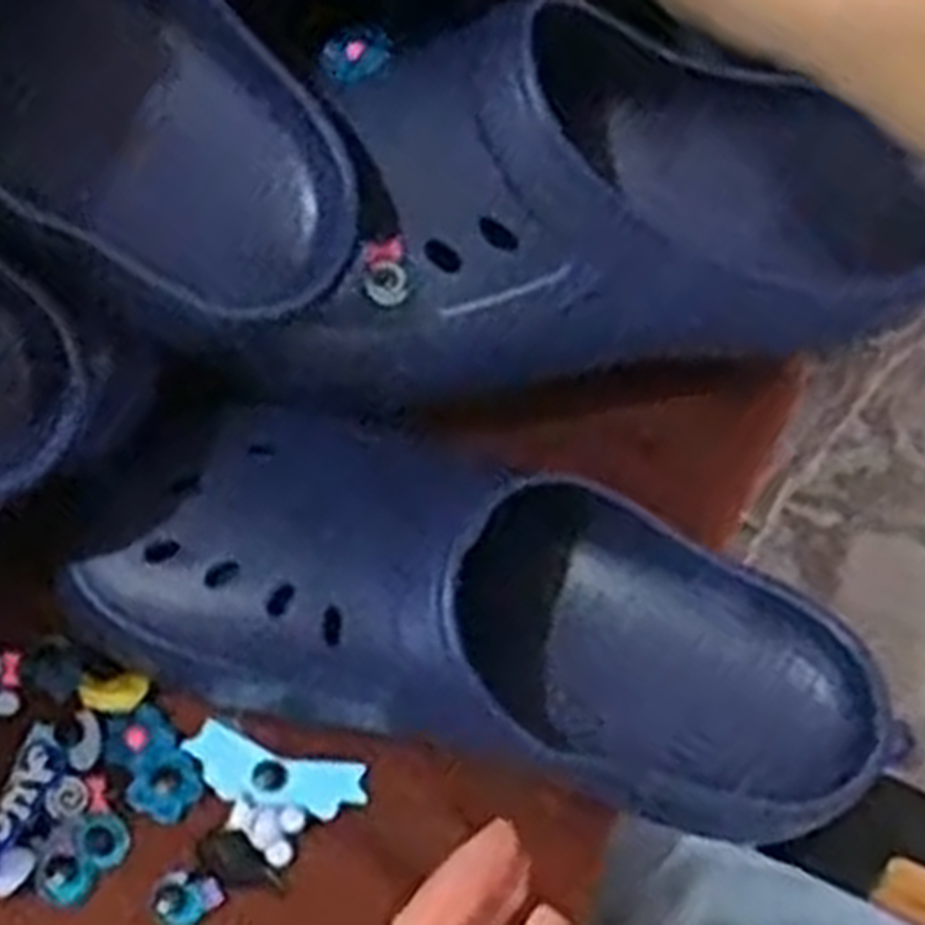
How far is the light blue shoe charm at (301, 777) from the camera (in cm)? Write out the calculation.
Edge pixels: (180, 747), (367, 802)
Real size ≈ 6.7 cm
Size in the image = √((367 − 180)² + (802 − 747)²) = 195 px
Focal length ≈ 1560 px
Depth = focal length × real size ÷ size in the image = 1560 × 6.7 ÷ 195 = 53.6 cm
